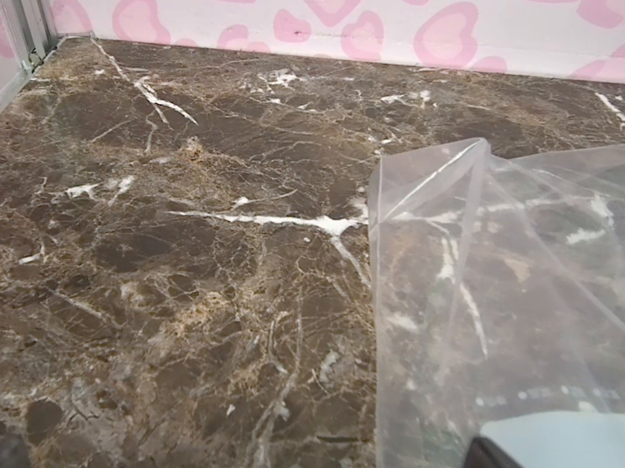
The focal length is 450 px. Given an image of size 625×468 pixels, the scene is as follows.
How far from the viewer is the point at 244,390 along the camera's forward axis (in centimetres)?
20.6

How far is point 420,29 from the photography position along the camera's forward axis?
0.43 meters

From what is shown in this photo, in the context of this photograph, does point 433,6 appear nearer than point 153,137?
No

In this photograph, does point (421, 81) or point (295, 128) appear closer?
point (295, 128)

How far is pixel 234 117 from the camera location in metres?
0.34

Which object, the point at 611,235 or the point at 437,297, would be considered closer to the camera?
the point at 437,297

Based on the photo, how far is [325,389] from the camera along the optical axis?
21.2 cm

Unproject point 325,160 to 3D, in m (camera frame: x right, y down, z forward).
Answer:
(0.007, -0.049, 0.316)

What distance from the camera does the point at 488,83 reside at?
408 mm

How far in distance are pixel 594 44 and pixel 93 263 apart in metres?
0.46

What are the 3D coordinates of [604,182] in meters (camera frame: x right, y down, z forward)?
(0.191, -0.034, 0.334)

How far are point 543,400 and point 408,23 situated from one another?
0.33 meters

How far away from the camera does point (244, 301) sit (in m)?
0.23

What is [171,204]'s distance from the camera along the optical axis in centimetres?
27.0

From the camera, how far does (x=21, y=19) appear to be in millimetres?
388

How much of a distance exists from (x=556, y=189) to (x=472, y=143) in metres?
0.06

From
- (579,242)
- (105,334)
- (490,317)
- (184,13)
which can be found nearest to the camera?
(105,334)

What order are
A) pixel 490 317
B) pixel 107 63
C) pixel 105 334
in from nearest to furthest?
1. pixel 105 334
2. pixel 490 317
3. pixel 107 63

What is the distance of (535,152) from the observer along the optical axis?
34.8cm

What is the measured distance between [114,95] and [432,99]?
0.851ft

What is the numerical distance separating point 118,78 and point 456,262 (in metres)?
0.29

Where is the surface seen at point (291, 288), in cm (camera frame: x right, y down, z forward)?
(-1.4, 2.7, 24.4)

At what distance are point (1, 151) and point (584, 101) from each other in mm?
455
